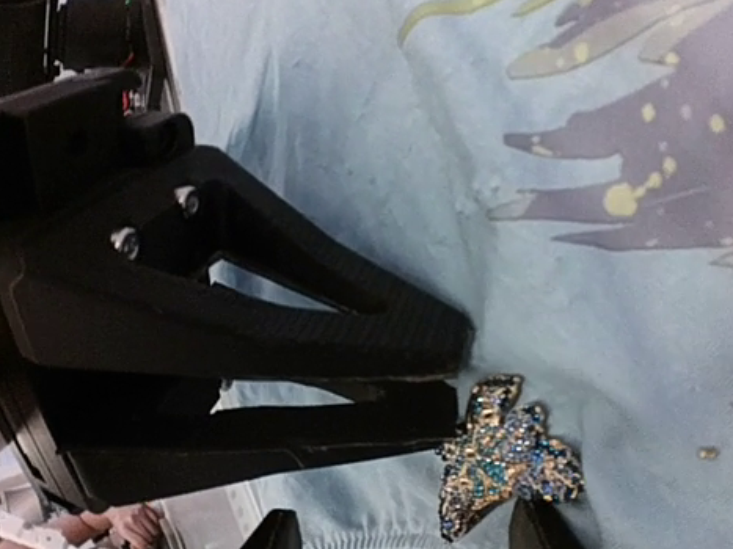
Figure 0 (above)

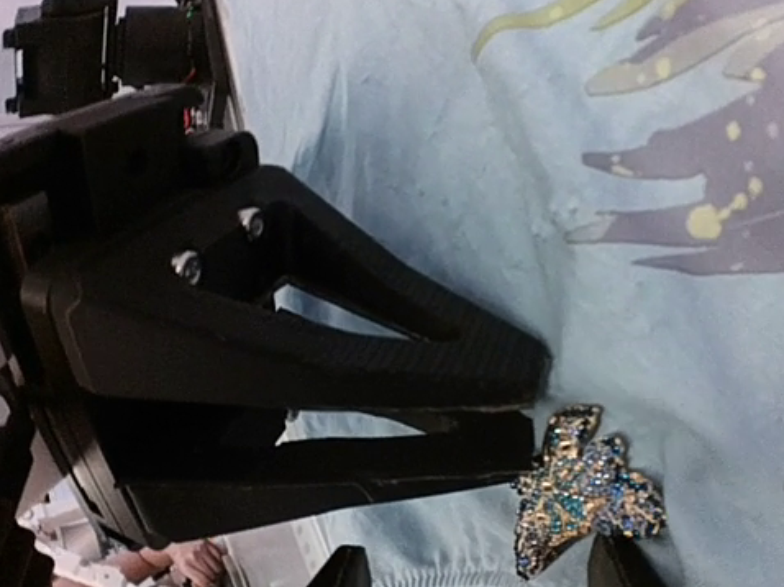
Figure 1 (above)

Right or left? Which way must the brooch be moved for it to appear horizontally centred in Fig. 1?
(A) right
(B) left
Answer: (B) left
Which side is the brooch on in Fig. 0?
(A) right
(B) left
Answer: (A) right
